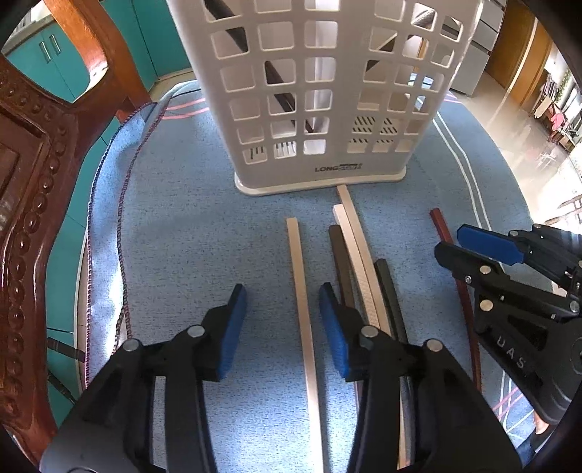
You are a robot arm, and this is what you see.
**Which one is more in the foreground, the point at (254, 63) or the point at (125, 274)?**
The point at (254, 63).

**Do you have the black chopstick in sight? Answer yes or no.**
Yes.

